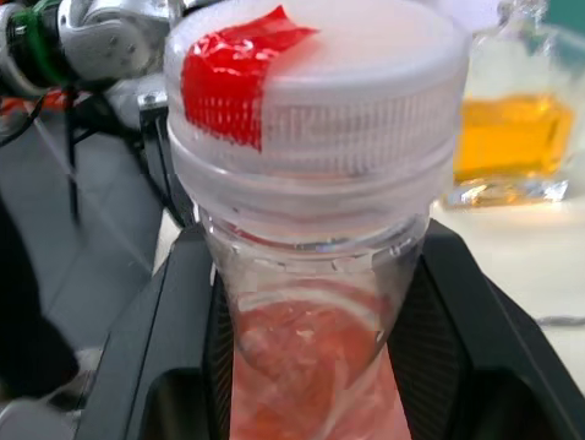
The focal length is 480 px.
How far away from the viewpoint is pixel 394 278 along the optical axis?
70 mm

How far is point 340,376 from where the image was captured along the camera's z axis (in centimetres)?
8.0

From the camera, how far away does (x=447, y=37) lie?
0.062 m

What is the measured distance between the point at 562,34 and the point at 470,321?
1.076ft

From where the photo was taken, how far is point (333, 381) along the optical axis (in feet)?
0.265

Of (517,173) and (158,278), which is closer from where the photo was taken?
(158,278)

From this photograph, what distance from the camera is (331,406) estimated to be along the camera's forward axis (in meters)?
0.085

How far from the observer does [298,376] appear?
3.16 inches

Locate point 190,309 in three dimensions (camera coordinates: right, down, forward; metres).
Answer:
(-0.014, 0.012, 0.064)

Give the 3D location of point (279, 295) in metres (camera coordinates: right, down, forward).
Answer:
(-0.002, 0.011, 0.069)

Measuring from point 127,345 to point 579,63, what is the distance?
352 mm

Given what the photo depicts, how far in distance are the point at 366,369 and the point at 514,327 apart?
0.082 ft

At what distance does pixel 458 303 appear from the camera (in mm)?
67

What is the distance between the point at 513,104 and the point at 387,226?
1.029 feet

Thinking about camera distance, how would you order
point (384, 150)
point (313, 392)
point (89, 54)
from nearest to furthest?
point (384, 150) < point (313, 392) < point (89, 54)

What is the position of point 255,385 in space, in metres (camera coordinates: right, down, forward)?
(-0.007, 0.028, 0.084)

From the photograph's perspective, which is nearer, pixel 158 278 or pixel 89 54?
pixel 158 278

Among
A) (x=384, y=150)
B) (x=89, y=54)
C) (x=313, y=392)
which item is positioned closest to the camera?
(x=384, y=150)

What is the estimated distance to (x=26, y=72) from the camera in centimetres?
31.5

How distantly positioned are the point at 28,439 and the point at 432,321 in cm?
38.7

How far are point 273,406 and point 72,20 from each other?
0.298 metres

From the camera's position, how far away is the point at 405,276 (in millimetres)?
71

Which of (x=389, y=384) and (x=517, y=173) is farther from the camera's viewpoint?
(x=517, y=173)
